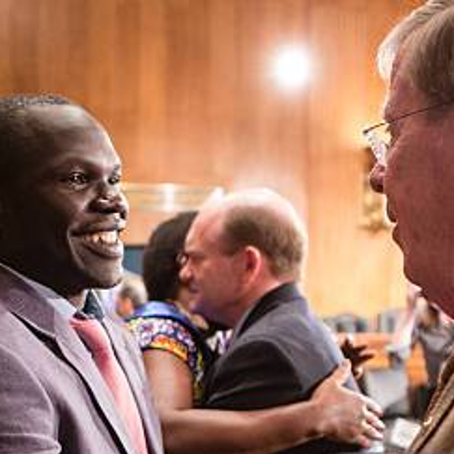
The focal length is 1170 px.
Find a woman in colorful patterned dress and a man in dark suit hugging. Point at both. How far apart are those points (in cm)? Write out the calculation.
Woman in colorful patterned dress: pixel (189, 368), depth ~ 239.8 cm
Man in dark suit hugging: pixel (258, 378), depth ~ 227.8 cm
Offset in the image plane ~ 14.1 cm
Depth offset = 239.8 - 227.8 = 12.0 cm
Straight-line distance = sqrt(offset in the image plane**2 + depth offset**2) = sqrt(14.1**2 + 12.0**2) = 18.5 cm
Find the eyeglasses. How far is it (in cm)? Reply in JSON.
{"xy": [385, 135], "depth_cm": 147.1}
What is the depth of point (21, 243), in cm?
173.5
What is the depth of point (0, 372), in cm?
157.3
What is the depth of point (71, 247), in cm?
174.2
